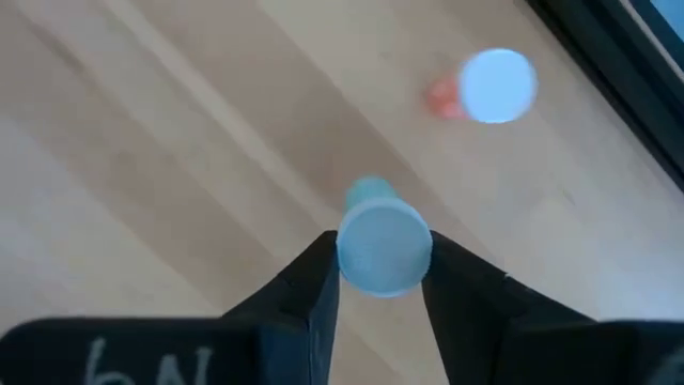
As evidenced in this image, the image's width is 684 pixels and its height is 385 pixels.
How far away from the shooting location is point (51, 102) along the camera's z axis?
0.18m

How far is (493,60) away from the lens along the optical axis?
0.12m

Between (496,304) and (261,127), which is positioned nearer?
(496,304)

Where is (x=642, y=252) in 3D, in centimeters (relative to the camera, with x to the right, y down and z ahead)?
(17.2, 3.6, 19.6)

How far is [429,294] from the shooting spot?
0.09 m

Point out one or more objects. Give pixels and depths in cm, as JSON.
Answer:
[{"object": "upright greenish bottle", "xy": [376, 241], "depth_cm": 9.1}, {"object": "orange bottle", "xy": [486, 88], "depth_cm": 12.5}]

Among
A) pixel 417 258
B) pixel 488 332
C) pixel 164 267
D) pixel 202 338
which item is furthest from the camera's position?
pixel 164 267

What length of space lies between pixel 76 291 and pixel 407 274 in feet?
0.69

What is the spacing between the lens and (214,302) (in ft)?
0.67

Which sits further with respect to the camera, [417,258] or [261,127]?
[261,127]

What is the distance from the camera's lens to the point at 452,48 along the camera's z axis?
180 millimetres

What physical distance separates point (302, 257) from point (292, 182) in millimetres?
110

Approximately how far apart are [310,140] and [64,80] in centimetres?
13.5

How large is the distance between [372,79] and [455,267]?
0.426 ft

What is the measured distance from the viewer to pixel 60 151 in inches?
7.48

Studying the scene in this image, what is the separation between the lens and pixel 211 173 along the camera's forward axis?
0.631ft

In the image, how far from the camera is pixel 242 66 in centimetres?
18.3

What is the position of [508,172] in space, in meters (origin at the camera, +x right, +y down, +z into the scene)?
(0.092, -0.010, 0.190)
